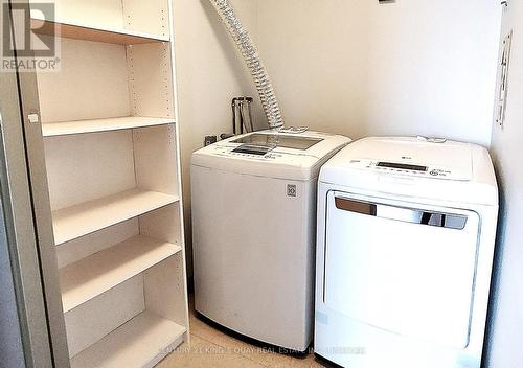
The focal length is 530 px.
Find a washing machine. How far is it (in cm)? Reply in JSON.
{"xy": [258, 233], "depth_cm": 254.8}
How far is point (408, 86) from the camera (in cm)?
298.7
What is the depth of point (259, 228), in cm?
253.8
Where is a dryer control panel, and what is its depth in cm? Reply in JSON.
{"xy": [408, 169], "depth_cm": 224.4}
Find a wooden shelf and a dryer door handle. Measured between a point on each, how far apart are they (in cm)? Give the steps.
Wooden shelf: at (92, 32), depth ≈ 215.4 cm
Dryer door handle: at (402, 213), depth ≈ 218.2 cm
Gap across the image ≈ 146.3 cm
Depth gap = 218.2 - 215.4 = 2.8 cm
Distance = sqrt(gap across the image^2 + depth gap^2) = sqrt(146.3^2 + 2.8^2) = 146.3 cm
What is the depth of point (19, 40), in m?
1.73
